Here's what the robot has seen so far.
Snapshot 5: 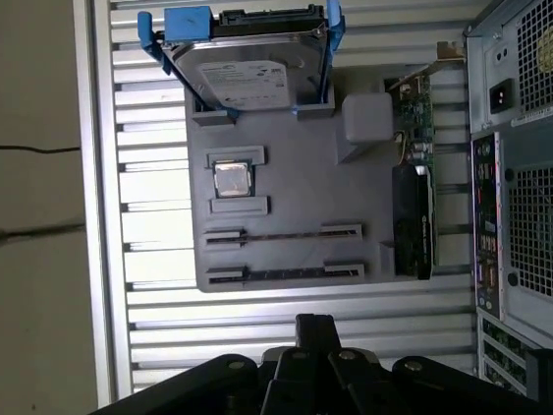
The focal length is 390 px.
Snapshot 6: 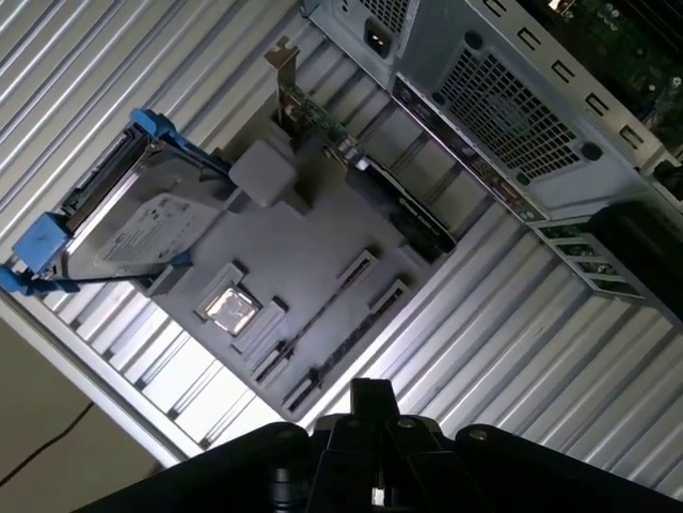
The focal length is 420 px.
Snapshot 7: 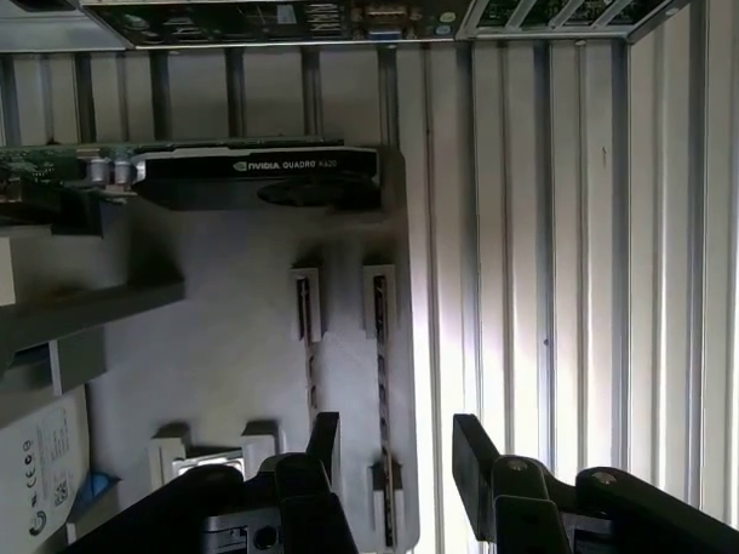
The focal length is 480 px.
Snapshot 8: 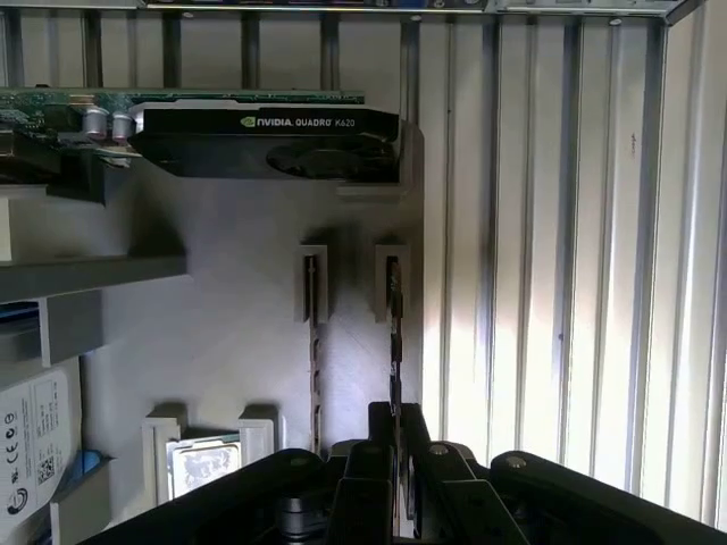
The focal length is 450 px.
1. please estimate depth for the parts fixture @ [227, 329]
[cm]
Approximately 22.3 cm
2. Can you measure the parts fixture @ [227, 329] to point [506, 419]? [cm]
Approximately 14.9 cm
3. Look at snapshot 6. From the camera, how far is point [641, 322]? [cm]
Approximately 36.6 cm
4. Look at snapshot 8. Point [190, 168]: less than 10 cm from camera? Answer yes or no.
No
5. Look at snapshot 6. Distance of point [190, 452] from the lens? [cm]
Approximately 37.8 cm
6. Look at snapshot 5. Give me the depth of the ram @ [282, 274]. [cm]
Approximately 37.2 cm
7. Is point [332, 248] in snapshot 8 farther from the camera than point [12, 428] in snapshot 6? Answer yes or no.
No
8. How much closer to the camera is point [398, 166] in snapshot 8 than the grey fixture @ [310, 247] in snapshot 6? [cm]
18.1 cm
